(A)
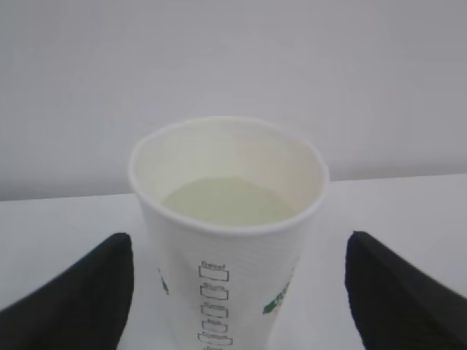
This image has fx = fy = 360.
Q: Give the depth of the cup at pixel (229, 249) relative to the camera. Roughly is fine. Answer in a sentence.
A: The camera is 5 inches from the cup at pixel (229, 249).
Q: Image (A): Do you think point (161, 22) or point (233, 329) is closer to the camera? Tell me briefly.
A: Looks like point (233, 329).
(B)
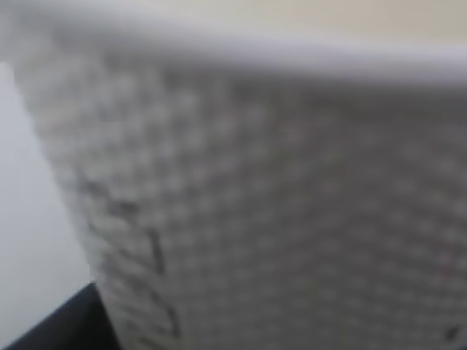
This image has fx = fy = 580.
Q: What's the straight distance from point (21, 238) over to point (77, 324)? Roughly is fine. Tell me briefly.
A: Straight line: 4 inches.
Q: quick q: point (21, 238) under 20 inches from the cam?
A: Yes.
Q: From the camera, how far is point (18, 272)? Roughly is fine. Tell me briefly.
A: 7 inches.
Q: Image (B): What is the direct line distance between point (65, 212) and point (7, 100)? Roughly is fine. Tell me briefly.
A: About 3 inches.
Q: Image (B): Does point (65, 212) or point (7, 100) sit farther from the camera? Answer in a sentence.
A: Point (7, 100) is further.
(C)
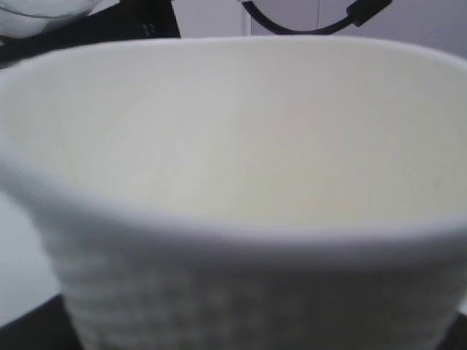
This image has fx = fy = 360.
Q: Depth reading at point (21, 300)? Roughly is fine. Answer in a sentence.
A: It's roughly 13 inches from the lens.
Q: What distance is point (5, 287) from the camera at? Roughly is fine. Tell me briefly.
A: 14 inches, roughly.
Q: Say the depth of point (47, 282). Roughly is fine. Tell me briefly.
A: Estimated at 14 inches.
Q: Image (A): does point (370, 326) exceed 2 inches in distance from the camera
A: Yes.
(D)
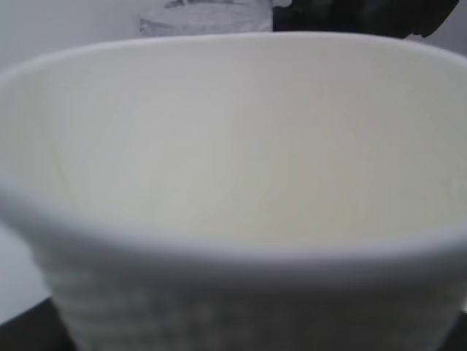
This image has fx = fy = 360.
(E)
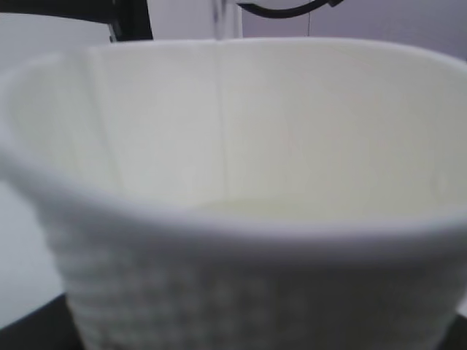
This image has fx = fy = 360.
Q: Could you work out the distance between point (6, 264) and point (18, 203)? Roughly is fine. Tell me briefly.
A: About 5 inches.
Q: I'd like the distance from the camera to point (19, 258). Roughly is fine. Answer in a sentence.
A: Its depth is about 15 inches.
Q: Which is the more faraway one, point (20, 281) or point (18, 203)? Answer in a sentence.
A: Point (18, 203) is deeper.
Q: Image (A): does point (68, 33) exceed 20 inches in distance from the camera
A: No.
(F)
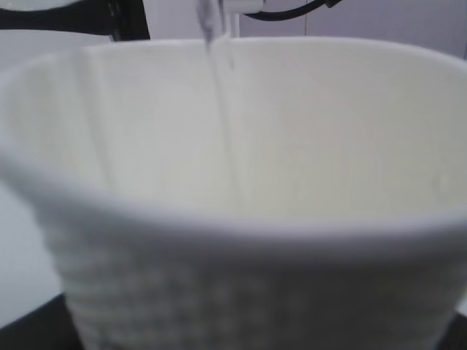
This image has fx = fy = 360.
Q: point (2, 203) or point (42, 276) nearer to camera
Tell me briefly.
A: Looks like point (42, 276).
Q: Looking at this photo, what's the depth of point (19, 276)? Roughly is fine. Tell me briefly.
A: Looks like 14 inches.
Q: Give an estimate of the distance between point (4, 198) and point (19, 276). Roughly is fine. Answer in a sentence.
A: It comes to 7 inches.
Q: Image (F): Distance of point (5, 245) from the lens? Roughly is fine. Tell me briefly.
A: About 15 inches from the camera.
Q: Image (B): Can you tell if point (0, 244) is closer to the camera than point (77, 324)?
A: No.
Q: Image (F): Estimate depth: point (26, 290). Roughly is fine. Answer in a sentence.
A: It's about 13 inches away.
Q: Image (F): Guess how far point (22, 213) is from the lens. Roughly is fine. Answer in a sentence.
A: The camera is 17 inches from point (22, 213).
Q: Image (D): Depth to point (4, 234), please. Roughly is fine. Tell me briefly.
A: About 14 inches.
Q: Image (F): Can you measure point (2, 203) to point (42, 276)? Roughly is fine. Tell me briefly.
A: ~7 inches
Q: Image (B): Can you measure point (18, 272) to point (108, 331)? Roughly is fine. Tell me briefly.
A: approx 3 inches
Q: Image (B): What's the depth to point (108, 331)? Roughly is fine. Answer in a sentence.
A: It's 4 inches away.
